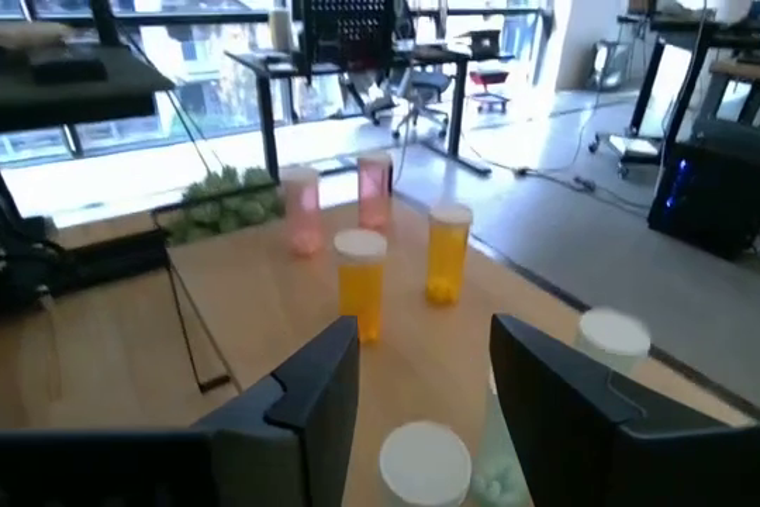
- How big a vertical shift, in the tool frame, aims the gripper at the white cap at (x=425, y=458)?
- Down: 0.042m.
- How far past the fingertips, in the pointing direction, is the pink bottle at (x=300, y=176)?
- 0.204m.
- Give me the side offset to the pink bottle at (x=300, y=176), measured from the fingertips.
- Left: 0.069m.
